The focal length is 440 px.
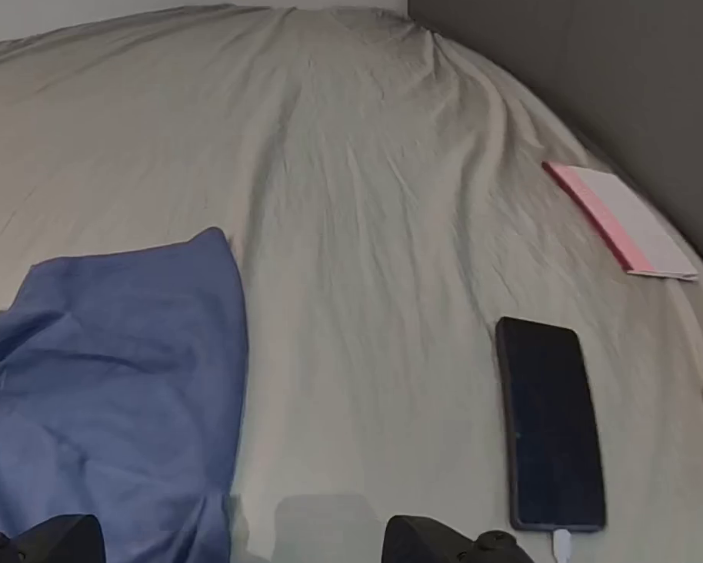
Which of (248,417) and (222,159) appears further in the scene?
(222,159)

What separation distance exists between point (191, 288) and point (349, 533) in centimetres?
20.9

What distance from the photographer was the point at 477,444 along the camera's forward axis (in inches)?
10.62

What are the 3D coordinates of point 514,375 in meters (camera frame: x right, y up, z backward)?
(0.122, -0.065, -0.308)

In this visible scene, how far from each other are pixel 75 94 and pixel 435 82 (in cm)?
61.3

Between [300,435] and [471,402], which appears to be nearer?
[300,435]

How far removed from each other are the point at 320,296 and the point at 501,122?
47.4 centimetres

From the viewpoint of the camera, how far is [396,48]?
867 millimetres

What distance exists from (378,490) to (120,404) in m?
0.171

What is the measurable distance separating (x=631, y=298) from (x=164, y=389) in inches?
17.30

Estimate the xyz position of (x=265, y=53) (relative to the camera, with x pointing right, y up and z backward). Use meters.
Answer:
(-0.140, 0.436, -0.756)

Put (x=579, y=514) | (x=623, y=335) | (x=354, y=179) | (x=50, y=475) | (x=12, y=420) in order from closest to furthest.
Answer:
(x=50, y=475), (x=12, y=420), (x=579, y=514), (x=623, y=335), (x=354, y=179)

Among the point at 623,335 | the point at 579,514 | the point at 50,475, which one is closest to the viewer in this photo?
the point at 50,475

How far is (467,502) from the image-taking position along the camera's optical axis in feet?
0.792

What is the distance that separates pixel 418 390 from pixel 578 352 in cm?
15.1

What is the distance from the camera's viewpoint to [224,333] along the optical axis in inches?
11.50

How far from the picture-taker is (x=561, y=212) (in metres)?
0.485

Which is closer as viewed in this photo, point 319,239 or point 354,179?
point 319,239

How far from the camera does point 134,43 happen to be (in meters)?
0.802

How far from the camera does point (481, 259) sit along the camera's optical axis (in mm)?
399

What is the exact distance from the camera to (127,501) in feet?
0.654

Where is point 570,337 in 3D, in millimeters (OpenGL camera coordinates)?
(185, -41, -342)

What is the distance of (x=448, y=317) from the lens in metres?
0.341
